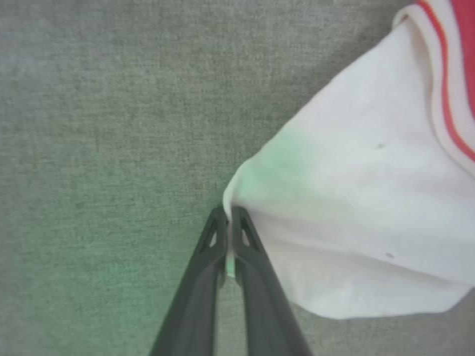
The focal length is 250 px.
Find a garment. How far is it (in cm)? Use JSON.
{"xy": [395, 191], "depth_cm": 9.9}
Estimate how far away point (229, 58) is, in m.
0.085
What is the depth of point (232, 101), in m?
0.088
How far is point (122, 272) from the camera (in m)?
0.099
